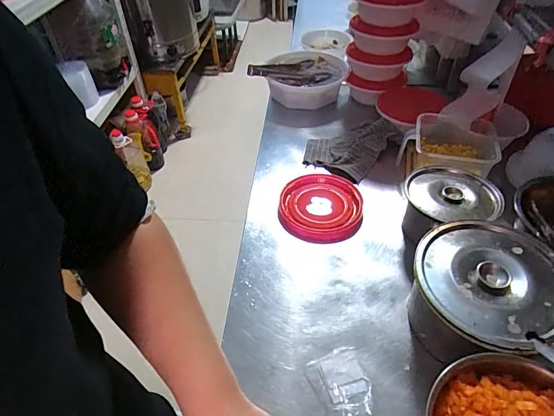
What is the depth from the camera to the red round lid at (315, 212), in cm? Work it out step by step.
Edge pixels: (277, 208), (362, 208)
True size across the view ≈ 16.2 cm
Size in the image = 362 - 277 = 85 px
Focal length ≈ 380 px
Distance = focal length * true size / size in the image = 380 * 16.2 / 85 = 72.4 cm
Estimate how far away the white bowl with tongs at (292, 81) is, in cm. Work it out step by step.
Edge pixels: (247, 70), (346, 76)
True size across the view ≈ 28.1 cm
Size in the image = sqrt((346 - 247)^2 + (76 - 70)^2) = 99 px
Distance = focal length * true size / size in the image = 380 * 28.1 / 99 = 107.9 cm
